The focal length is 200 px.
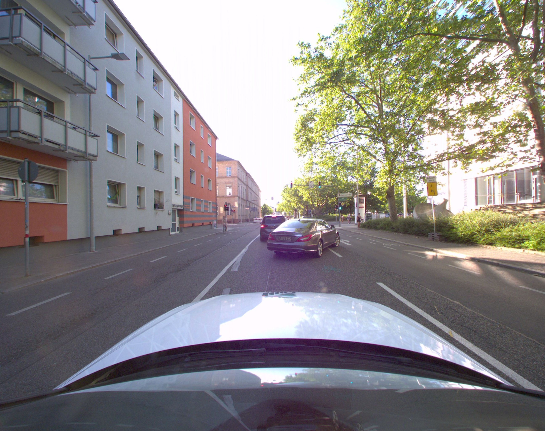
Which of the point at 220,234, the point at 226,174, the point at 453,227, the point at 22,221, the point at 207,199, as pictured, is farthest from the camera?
the point at 226,174

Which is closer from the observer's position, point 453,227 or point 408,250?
point 408,250

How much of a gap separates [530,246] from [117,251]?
647 inches

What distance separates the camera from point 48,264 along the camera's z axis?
6879 millimetres

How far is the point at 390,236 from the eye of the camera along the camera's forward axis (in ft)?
45.3

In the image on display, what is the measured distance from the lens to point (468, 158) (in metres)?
9.06

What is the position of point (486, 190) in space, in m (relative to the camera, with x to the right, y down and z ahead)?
(23.21, -2.63, 22.53)

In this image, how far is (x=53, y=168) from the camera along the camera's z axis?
7.78 m

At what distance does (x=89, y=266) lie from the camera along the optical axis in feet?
22.1

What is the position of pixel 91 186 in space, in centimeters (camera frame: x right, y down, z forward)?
(-824, -123, 908)

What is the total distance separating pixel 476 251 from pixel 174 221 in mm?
19165

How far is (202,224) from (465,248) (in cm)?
2178

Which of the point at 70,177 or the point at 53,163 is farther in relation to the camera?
the point at 70,177

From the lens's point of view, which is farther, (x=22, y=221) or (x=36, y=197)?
(x=36, y=197)

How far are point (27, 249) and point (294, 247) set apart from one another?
362 inches

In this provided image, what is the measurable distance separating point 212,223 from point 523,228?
25.3 metres

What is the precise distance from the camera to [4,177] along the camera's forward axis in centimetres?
657

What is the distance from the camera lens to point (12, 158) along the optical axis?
21.5ft

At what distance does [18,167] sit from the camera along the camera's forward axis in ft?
22.8

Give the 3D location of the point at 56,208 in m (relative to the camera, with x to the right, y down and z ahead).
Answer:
(-8.43, -0.23, 7.81)

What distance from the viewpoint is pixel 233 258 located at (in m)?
7.55

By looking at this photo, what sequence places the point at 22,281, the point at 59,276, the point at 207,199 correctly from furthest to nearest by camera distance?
the point at 207,199 → the point at 59,276 → the point at 22,281

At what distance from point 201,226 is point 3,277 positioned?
1721cm
